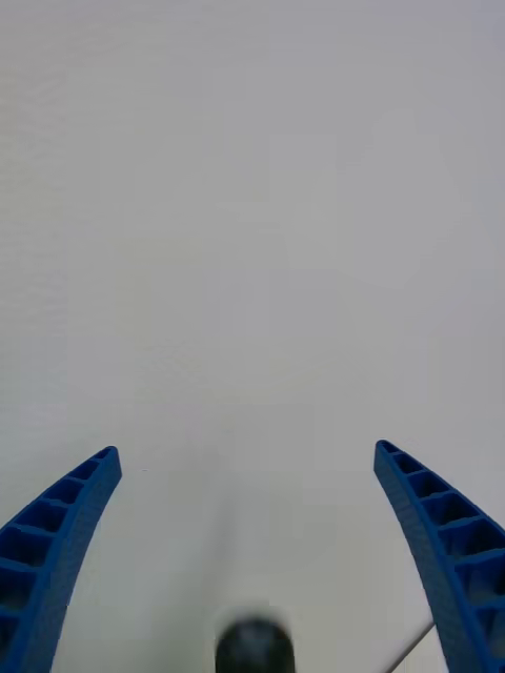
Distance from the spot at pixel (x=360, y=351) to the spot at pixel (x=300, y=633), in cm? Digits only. 22.4
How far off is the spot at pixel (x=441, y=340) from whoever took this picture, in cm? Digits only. 35.3
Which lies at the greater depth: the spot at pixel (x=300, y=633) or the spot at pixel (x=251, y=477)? spot at pixel (x=300, y=633)
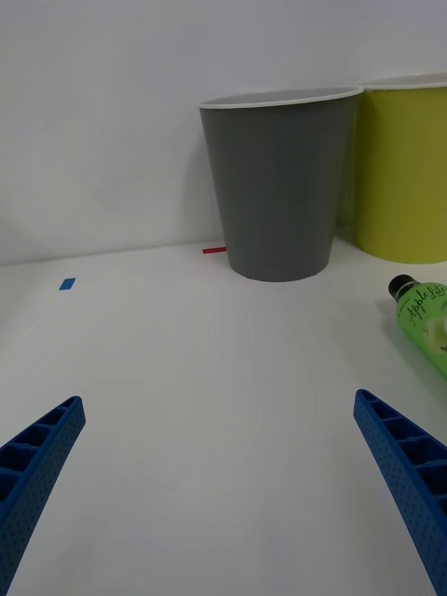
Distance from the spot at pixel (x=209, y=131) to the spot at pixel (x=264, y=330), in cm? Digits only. 24.7
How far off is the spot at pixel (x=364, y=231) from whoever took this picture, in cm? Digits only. 55.7
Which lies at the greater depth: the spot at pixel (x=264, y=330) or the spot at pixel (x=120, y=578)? spot at pixel (x=264, y=330)
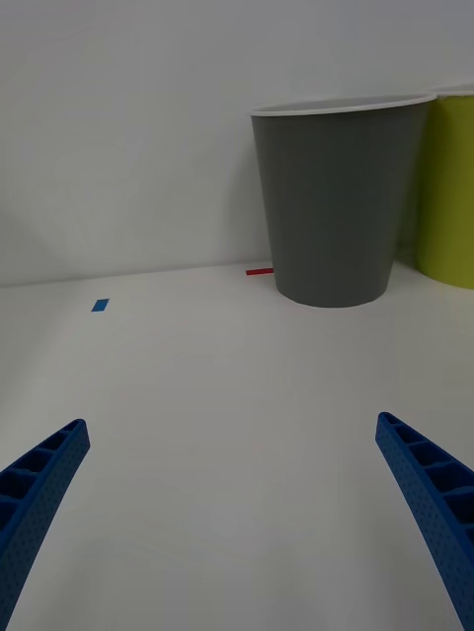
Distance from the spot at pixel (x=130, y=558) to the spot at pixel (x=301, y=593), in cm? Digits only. 10.7
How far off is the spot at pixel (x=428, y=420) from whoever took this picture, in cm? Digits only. 32.2
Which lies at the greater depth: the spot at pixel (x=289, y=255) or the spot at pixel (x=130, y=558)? spot at pixel (x=289, y=255)
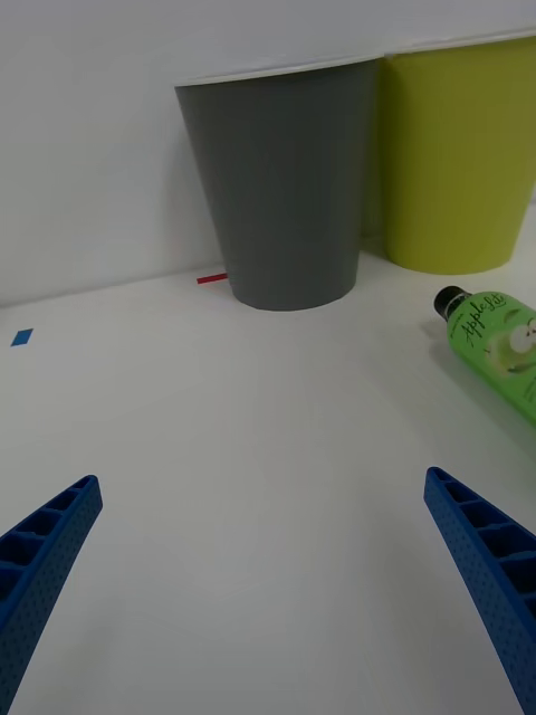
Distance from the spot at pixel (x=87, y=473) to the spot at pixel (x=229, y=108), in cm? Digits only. 31.3
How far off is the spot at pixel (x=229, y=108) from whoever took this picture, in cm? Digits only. 36.5
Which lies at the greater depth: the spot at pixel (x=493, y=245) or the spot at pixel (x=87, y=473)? spot at pixel (x=493, y=245)
